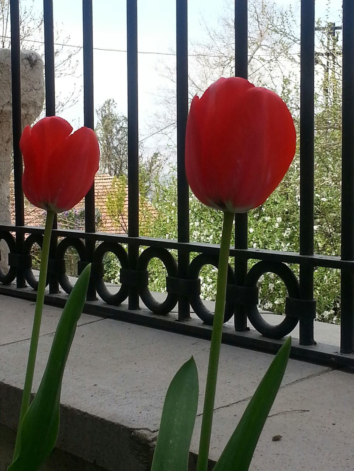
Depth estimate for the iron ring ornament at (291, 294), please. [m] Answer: 1.090 metres.
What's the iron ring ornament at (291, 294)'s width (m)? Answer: 0.098 metres.
